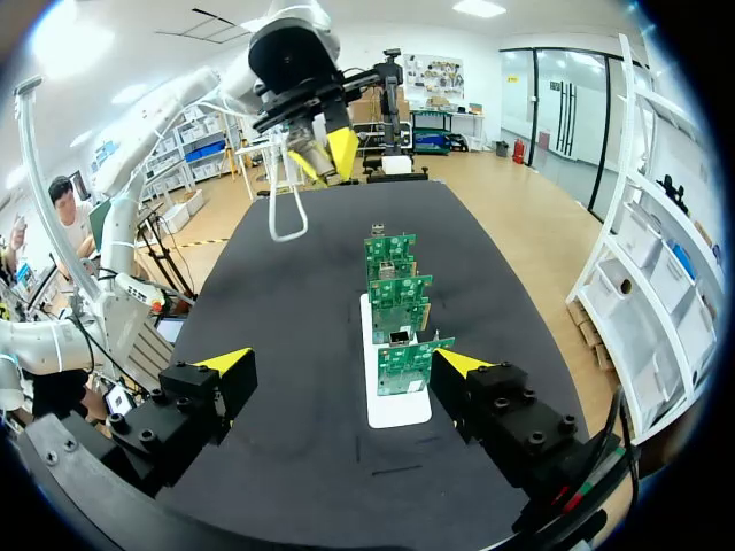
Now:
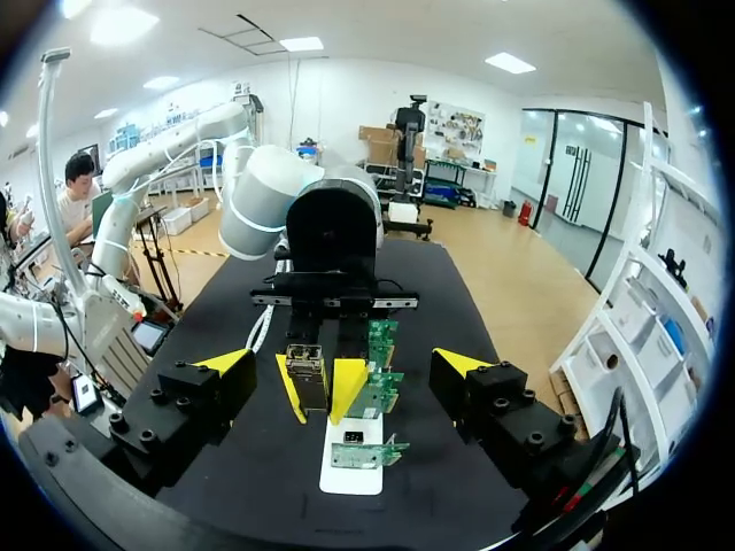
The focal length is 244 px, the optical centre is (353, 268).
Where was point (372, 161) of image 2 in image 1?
[357, 120]
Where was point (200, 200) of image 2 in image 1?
[193, 193]
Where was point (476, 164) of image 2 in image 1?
[461, 109]
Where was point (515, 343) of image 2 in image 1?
[528, 277]
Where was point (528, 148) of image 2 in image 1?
[512, 88]
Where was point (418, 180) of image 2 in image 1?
[406, 132]
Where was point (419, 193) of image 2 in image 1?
[410, 144]
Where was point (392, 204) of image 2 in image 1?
[384, 159]
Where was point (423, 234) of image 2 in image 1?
[422, 181]
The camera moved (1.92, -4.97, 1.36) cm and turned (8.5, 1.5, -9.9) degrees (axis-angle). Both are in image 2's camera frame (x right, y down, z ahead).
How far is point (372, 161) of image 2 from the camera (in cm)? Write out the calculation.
In image 1: (357, 120)
Lens distortion: too large to triangulate
Estimated depth ≈ 368.0 cm
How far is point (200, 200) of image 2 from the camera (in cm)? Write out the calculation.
In image 1: (193, 193)
Lens distortion: too large to triangulate
Estimated depth ≈ 282.9 cm
